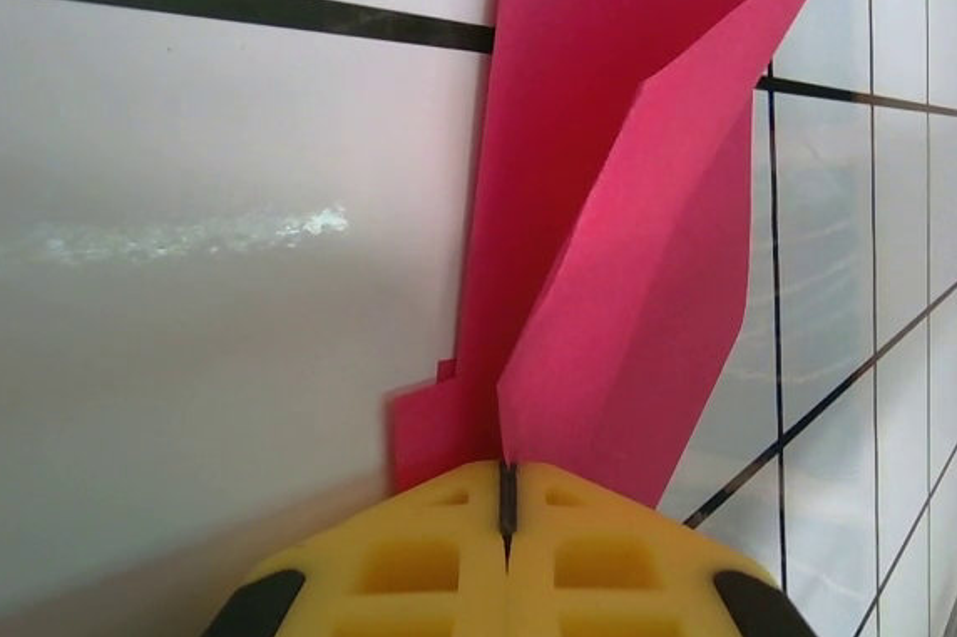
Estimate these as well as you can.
Relative to where the gripper currently aims, the folded paper at 636,184 lies 24 mm right and 29 mm up.
From the viewpoint of this photo, the folded paper at 636,184 is 124 mm away.
